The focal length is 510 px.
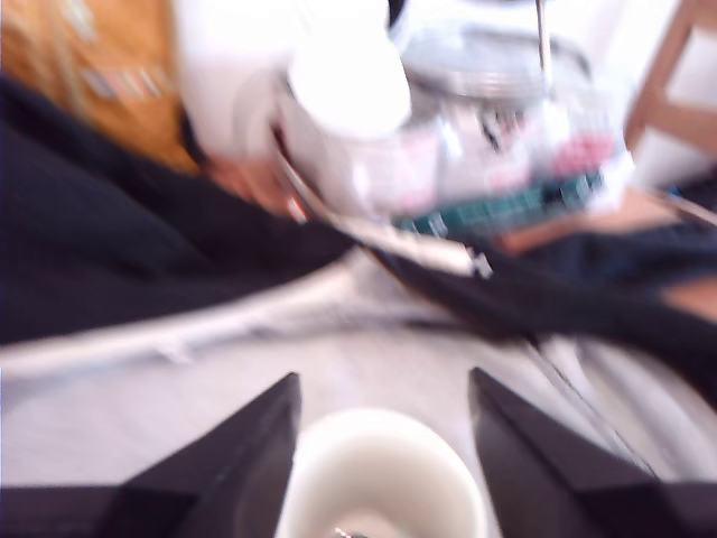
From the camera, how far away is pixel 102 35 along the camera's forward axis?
13.23 inches

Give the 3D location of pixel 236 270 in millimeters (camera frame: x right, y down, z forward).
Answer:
(-85, 2, 345)

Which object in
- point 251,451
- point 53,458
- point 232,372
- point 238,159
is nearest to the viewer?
point 251,451

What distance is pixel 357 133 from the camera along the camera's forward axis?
359mm

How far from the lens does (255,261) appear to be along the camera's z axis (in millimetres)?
354

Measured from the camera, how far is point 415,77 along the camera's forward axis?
15.87 inches

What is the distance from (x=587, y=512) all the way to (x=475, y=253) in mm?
282

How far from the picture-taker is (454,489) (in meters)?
0.202

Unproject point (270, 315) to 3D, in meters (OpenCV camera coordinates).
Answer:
(-0.059, 0.031, 0.329)

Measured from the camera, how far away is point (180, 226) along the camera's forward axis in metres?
0.355

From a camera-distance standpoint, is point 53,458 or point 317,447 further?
point 53,458

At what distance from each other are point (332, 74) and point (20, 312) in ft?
0.801

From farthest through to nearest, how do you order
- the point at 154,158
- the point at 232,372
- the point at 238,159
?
the point at 238,159 > the point at 154,158 > the point at 232,372

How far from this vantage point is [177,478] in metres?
0.082

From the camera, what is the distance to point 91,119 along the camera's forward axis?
363 mm

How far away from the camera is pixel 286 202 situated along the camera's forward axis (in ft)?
1.370

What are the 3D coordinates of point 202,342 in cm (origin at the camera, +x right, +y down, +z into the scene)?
(-10.8, 5.1, 34.2)

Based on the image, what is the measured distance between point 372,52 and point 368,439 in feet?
0.866

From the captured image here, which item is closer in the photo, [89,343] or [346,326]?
[89,343]

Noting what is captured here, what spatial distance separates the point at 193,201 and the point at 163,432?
161mm

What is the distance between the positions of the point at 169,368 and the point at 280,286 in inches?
3.42

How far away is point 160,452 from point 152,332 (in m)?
0.070

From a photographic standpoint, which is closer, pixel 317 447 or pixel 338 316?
pixel 317 447
